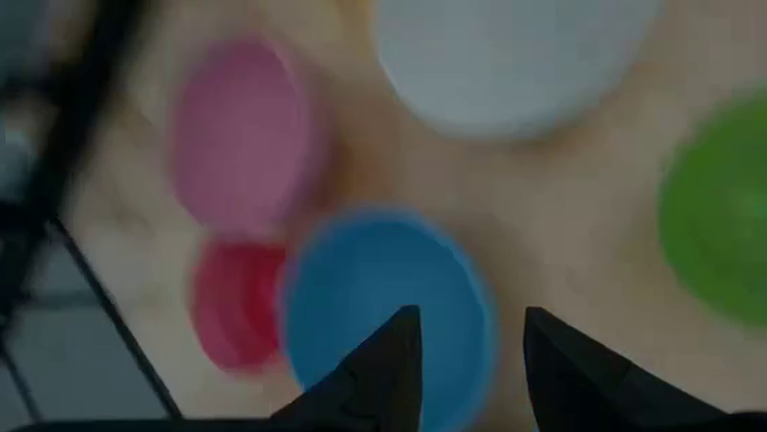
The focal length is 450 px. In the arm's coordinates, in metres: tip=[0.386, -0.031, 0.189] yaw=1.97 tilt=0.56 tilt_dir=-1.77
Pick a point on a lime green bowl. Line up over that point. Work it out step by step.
Lime green bowl: at (760, 211)
Spot straight below the gripper: (584, 258)
Gap right in the picture ≈ 0.091 m
Gap up in the picture ≈ 0.030 m
Picture right, in the arm's axes = (cos(yaw), sin(yaw)) = (cos(1.97), sin(1.97)) = (-0.389, 0.921)
Picture up, in the arm's axes = (-sin(yaw), cos(yaw)) = (-0.921, -0.389)
Move = gap right × picture right + gap up × picture up = 0.091 × (-0.389, 0.921) + 0.030 × (-0.921, -0.389) = (-0.063, 0.072) m
Target = tip + move = (0.386, -0.031) + (-0.063, 0.072) = (0.323, 0.041) m
Distance to move = √((-0.063)² + 0.072²) = 0.096 m
Lined up already (within 0.02 m)? 0.096 ≥ 0.02, so no
